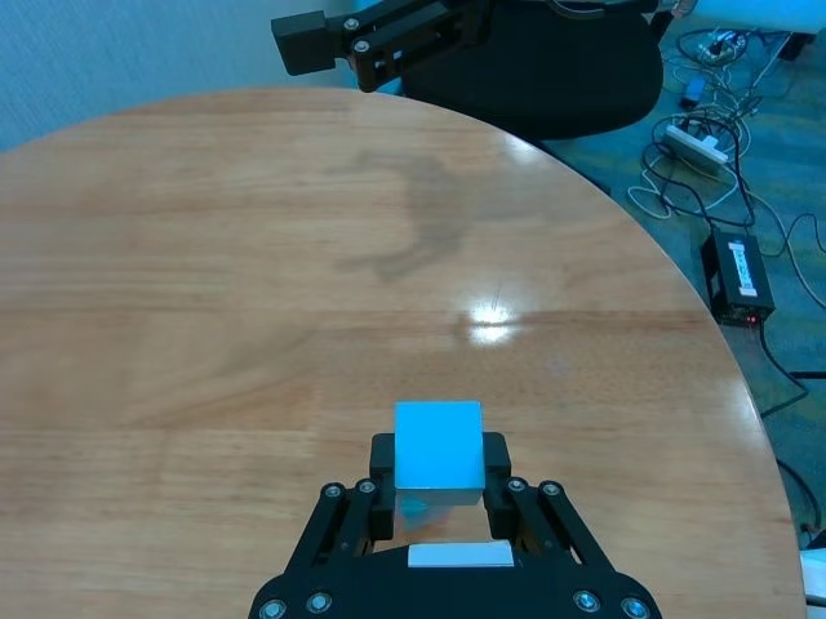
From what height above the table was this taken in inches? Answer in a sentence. The lens's height over the table is 10.1 inches.
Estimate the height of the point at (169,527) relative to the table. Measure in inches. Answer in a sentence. Relative to the table, the height of the point at (169,527) is 0.0 inches.
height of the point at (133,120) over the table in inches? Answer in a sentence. Measured up from the table, the point at (133,120) is at 0.0 inches.
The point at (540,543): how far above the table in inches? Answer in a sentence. Relative to the table, the height of the point at (540,543) is 4.8 inches.
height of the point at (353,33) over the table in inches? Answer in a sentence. Measured up from the table, the point at (353,33) is at 6.6 inches.
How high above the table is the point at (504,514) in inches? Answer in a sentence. Relative to the table, the height of the point at (504,514) is 4.2 inches.
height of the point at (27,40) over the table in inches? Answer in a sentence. The point at (27,40) is 1.0 inches above the table.
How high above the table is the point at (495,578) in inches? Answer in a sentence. Measured up from the table, the point at (495,578) is at 5.7 inches.
